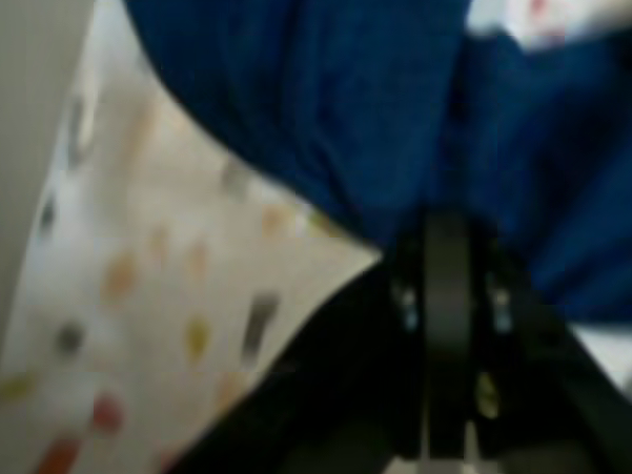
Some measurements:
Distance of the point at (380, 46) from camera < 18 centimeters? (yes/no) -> Yes
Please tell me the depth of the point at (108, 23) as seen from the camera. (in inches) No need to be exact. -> Around 7 inches.
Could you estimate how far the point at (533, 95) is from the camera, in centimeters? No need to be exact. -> It's about 11 centimeters away.
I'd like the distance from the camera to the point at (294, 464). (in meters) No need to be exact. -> Roughly 0.07 meters from the viewpoint.
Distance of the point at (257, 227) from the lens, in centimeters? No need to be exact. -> It's roughly 14 centimeters from the lens.
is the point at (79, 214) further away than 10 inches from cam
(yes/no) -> No
